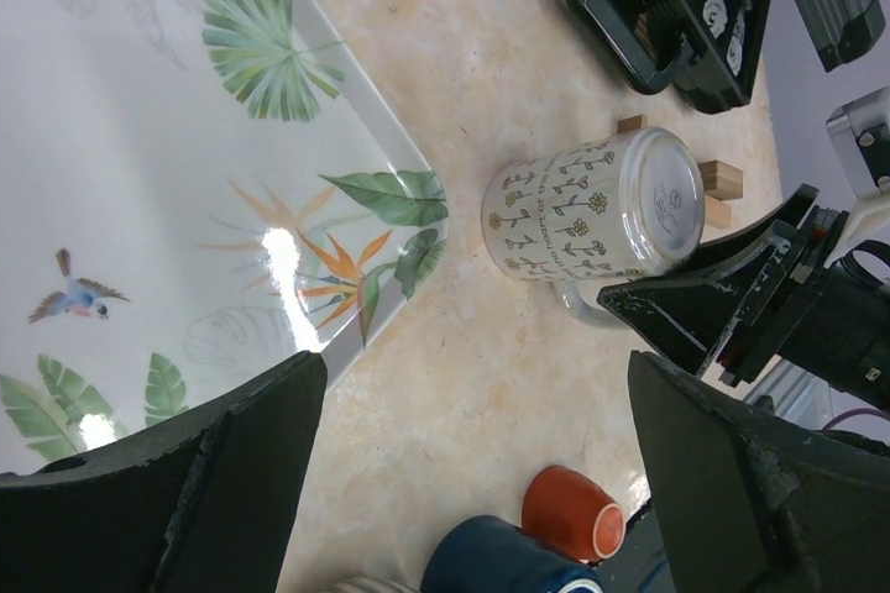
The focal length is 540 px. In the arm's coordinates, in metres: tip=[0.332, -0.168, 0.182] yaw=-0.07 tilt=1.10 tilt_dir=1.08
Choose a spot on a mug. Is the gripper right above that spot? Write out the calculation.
Mug: at (595, 209)
Going straight down, the gripper lands at: (276, 353)
Gap right in the picture: about 0.145 m
Gap up in the picture: about 0.081 m
Picture right, in the arm's axes = (cos(yaw), sin(yaw)) = (cos(-0.07), sin(-0.07)) = (0.998, -0.070)
Picture up, in the arm's axes = (-sin(yaw), cos(yaw)) = (0.070, 0.998)
Move = gap right * picture right + gap up * picture up = 0.145 * (0.998, -0.070) + 0.081 * (0.070, 0.998) = (0.150, 0.071) m
Target = tip + move = (0.332, -0.168) + (0.150, 0.071) = (0.482, -0.097) m
Length of the move = sqrt(0.150^2 + 0.071^2) = 0.166 m
Lined up (within 0.02 m)? 0.166 >= 0.02, so no
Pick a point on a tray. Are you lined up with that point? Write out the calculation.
Tray: at (194, 209)
Going straight down, the gripper lands at: (276, 353)
Gap right in the picture: about -0.043 m
Gap up in the picture: about 0.068 m
Picture right, in the arm's axes = (cos(yaw), sin(yaw)) = (cos(-0.07), sin(-0.07)) = (0.998, -0.070)
Picture up, in the arm's axes = (-sin(yaw), cos(yaw)) = (0.070, 0.998)
Move = gap right * picture right + gap up * picture up = -0.043 * (0.998, -0.070) + 0.068 * (0.070, 0.998) = (-0.038, 0.071) m
Target = tip + move = (0.332, -0.168) + (-0.038, 0.071) = (0.294, -0.097) m
Length of the move = sqrt((-0.038)^2 + 0.071^2) = 0.081 m
Lined up (within 0.02 m)? 0.081 >= 0.02, so no
